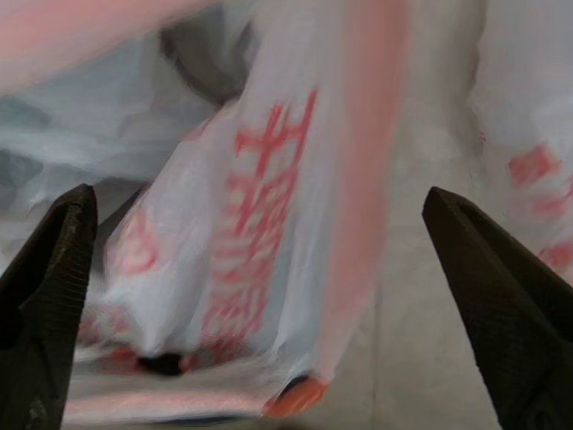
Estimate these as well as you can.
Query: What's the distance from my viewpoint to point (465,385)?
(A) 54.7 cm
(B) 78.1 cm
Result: A
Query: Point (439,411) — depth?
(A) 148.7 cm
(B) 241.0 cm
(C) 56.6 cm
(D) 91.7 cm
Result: C
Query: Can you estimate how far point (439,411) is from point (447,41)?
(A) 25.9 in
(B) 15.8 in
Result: B
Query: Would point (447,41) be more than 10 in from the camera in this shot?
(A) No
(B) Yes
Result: B
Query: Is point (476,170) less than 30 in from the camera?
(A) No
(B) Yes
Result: B
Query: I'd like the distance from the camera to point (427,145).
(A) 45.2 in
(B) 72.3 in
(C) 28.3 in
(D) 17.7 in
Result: D
